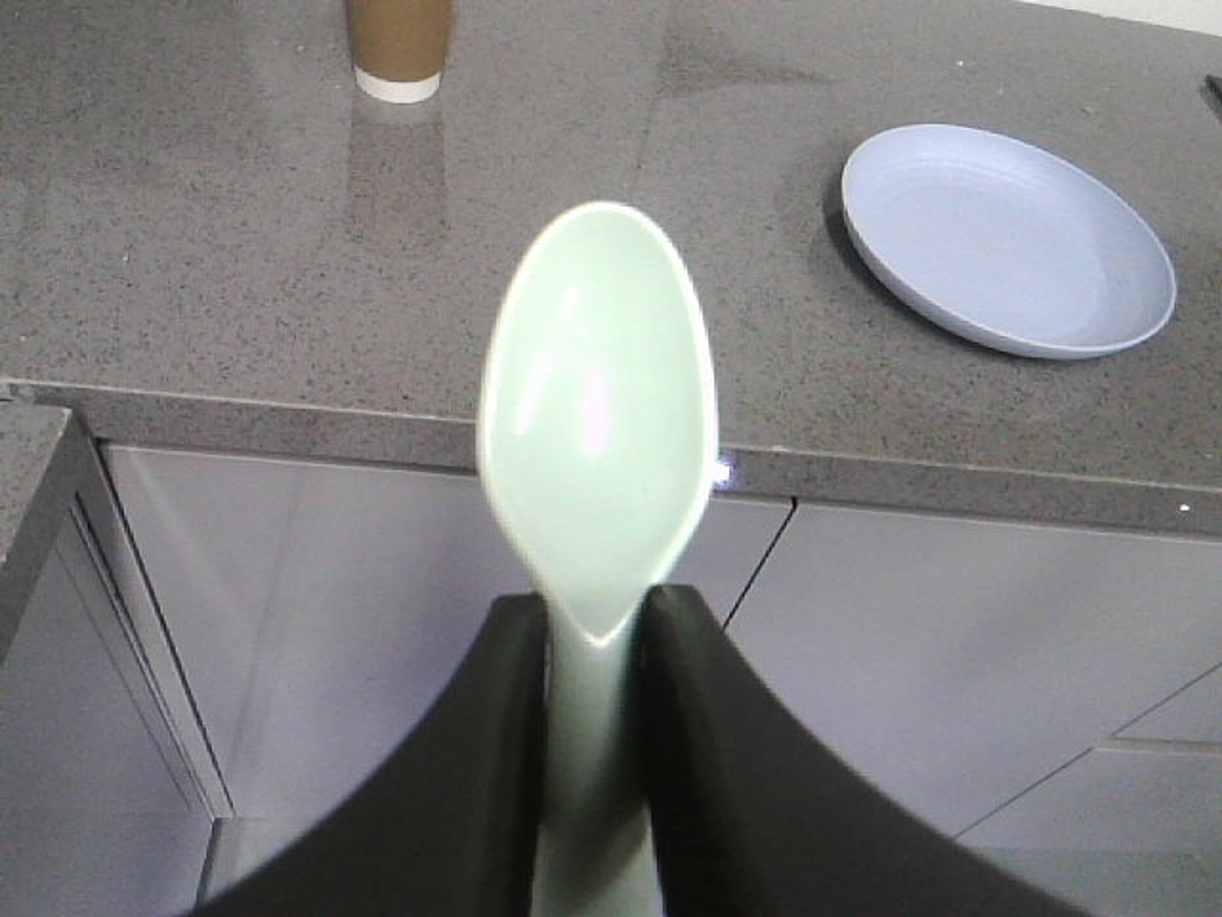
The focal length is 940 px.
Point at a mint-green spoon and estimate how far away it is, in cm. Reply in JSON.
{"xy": [596, 409], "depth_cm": 13.4}
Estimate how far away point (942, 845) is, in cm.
6.8
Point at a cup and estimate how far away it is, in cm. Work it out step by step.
Position in the image: (398, 46)
Edge pixels: (350, 52), (447, 52)
Span in pixels = 447 - 350 = 97 px
Actual span ~ 6.6 cm
Depth = focal length * actual span / span in pixels = 940 * 6.6 / 97 = 64.0 cm
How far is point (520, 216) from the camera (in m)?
0.610
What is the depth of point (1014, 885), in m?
0.062
